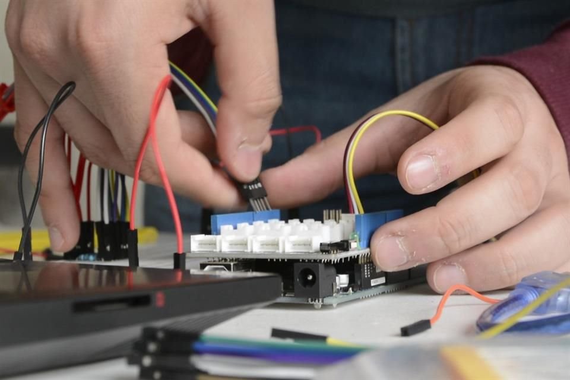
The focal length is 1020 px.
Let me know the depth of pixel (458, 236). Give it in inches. Roughly 11.6 inches from the viewpoint.
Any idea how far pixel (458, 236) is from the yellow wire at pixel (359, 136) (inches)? They're about 1.6 inches apart.
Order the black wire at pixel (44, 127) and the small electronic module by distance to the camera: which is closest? The closer one is the small electronic module.
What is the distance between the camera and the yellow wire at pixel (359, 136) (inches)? Estimated at 11.9 inches.
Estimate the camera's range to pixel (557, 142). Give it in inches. The camera is 13.4 inches from pixel (557, 142).
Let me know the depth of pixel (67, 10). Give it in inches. It's 12.7 inches away.
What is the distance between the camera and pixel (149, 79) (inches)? 12.8 inches, roughly.
